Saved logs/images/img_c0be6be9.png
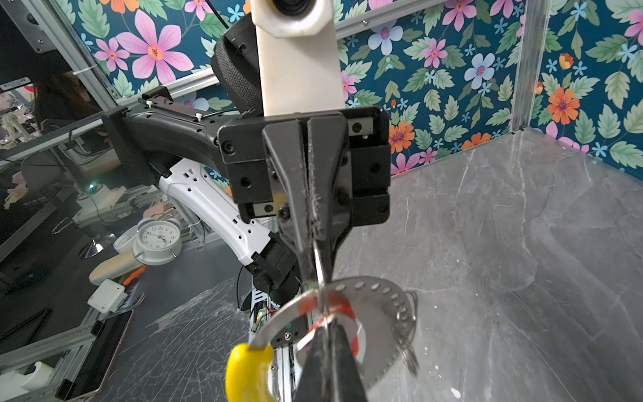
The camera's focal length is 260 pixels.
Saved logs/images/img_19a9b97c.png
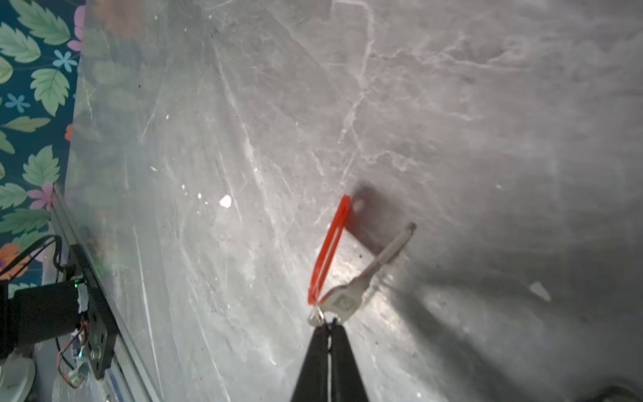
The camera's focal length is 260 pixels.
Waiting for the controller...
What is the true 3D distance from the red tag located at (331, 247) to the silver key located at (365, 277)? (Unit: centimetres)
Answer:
Approximately 2.1 cm
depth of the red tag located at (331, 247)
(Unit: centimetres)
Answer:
Approximately 13.1 cm
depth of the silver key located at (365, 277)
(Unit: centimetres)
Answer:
Approximately 12.1 cm
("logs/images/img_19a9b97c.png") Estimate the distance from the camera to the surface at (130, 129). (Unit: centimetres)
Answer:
Approximately 30.1 cm
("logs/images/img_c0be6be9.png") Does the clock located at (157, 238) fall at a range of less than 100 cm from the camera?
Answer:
Yes
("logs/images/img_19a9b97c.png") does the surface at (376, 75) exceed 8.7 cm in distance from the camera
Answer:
Yes
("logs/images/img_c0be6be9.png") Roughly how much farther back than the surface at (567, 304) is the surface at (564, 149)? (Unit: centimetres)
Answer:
Approximately 24.2 cm
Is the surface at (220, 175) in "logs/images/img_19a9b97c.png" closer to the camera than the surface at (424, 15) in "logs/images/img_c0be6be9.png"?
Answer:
Yes
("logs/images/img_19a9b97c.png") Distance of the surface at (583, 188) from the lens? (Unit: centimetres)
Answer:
Approximately 7.8 cm
